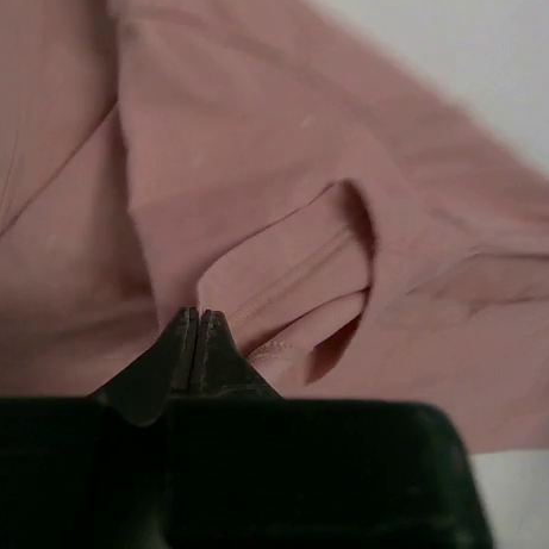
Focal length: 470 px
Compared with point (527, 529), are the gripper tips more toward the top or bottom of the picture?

The gripper tips are nearer the top of the picture than point (527, 529).

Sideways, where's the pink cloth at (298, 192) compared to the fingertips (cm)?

I'd say 5.1 cm right.

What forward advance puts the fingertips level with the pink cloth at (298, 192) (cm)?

Estimated 12.4 cm.

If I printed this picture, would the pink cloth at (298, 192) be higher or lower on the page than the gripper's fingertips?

The pink cloth at (298, 192) is higher in the picture.

